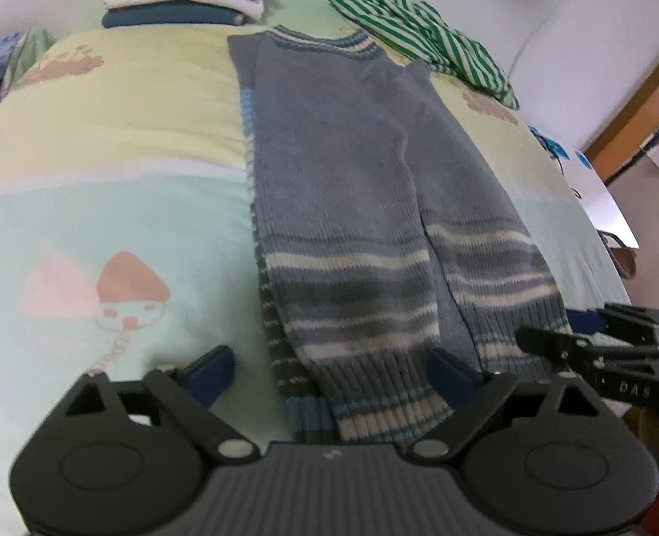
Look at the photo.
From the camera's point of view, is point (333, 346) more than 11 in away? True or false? False
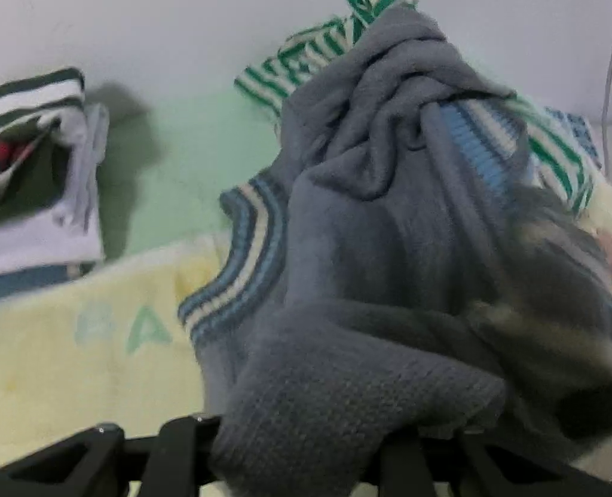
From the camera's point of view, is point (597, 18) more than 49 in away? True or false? False
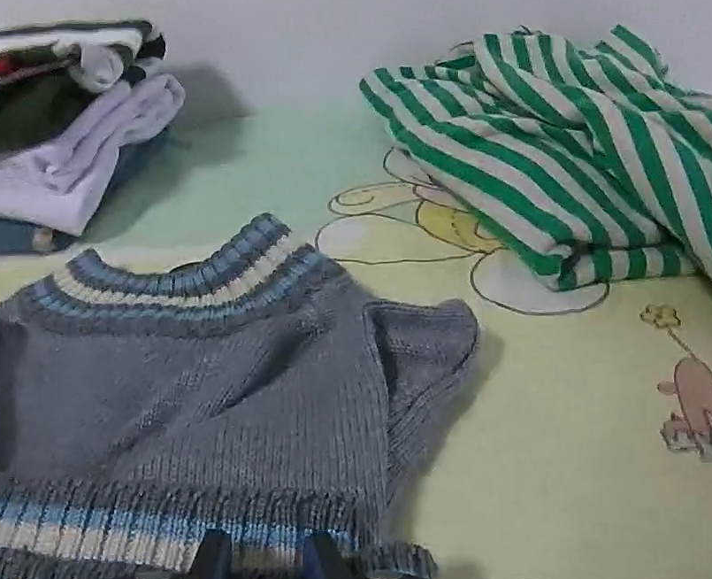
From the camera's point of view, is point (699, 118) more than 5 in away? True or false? True
